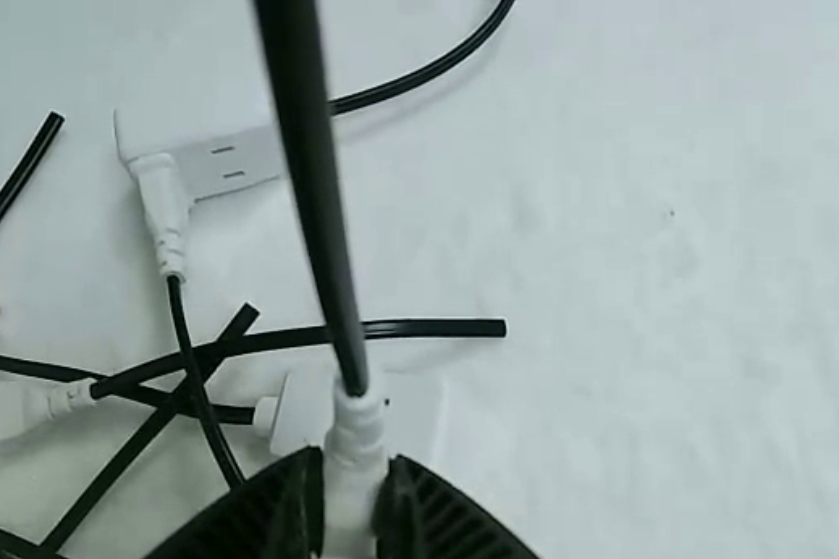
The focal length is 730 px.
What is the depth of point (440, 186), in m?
0.231
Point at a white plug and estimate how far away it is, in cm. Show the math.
Location: (7, 411)
Endpoints: (21, 382), (21, 443)
Apparent size = 443 − 382 = 61 px
Actual size ≈ 1.9 cm
Distance from the camera = focal length × actual size / apparent size = 730 × 1.9 / 61 = 22.7 cm
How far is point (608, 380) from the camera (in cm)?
20.1
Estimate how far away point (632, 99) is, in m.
0.226
